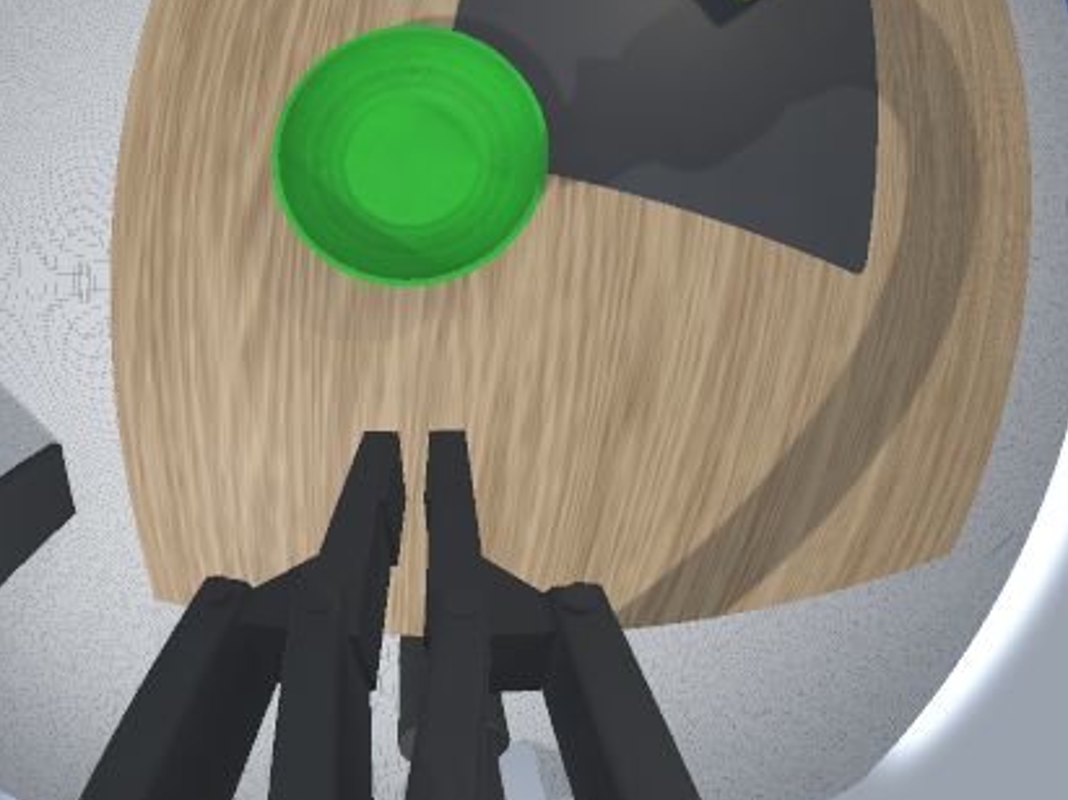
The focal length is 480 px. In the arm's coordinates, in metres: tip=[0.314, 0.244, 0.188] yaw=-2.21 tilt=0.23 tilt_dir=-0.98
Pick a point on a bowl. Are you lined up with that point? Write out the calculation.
Bowl: pixel (409, 157)
Where the gripper would land: (419, 339)
Error right in the picture ≈ -0.003 m
Error up in the picture ≈ 0.091 m
Picture right, in the arm's axes = (cos(yaw), sin(yaw)) = (cos(-2.21), sin(-2.21)) = (-0.597, -0.803)
Picture up, in the arm's axes = (-sin(yaw), cos(yaw)) = (0.803, -0.597)
Move = error right · picture right + error up · picture up = -0.003 · (-0.597, -0.803) + 0.091 · (0.803, -0.597) = (0.075, -0.052) m
New position = tip + move = (0.314, 0.244) + (0.075, -0.052) = (0.389, 0.192) m
Distance to move = √(0.075² + (-0.052)²) = 0.091 m
Lined up (within 0.02 m)? 0.091 ≥ 0.02, so no
